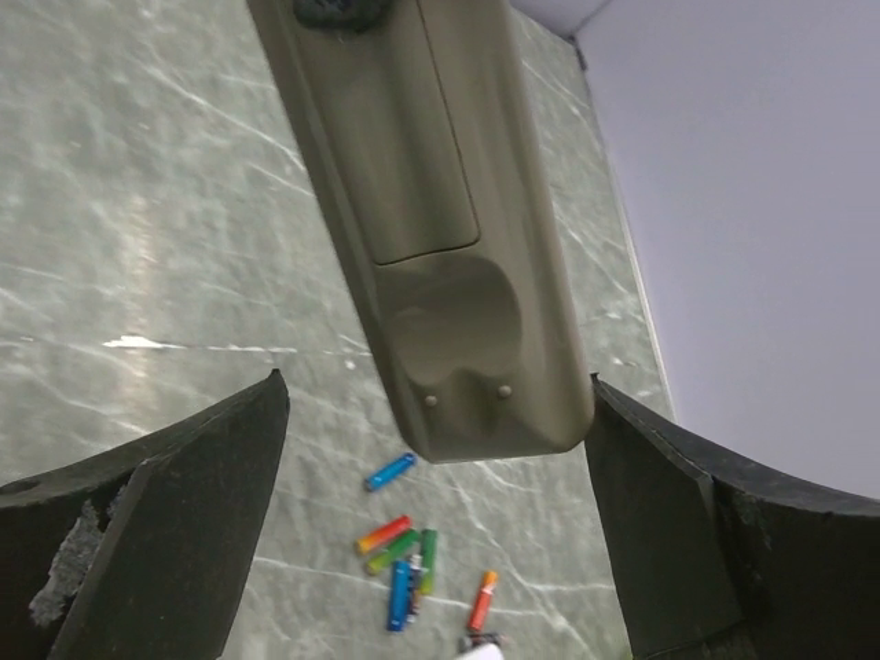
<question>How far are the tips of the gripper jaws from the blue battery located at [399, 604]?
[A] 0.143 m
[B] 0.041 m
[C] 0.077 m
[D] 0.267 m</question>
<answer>D</answer>
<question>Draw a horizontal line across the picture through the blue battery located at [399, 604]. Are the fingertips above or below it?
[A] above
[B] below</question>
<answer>A</answer>
